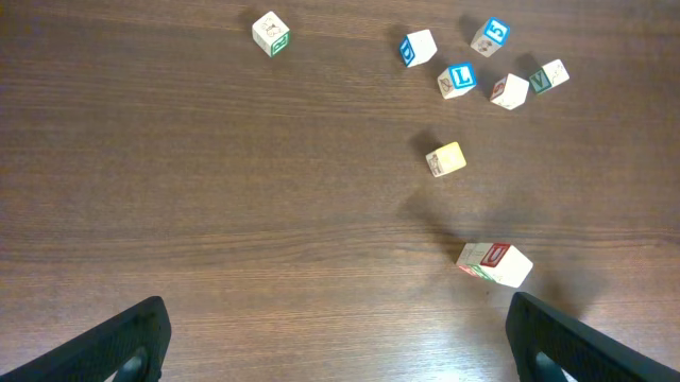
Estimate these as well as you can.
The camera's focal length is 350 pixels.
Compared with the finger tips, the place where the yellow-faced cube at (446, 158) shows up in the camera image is higher.
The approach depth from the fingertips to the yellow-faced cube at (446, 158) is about 31.1 centimetres.
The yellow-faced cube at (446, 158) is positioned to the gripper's right.
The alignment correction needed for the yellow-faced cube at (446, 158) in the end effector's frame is 12.4 centimetres to the right and 7.1 centimetres down.
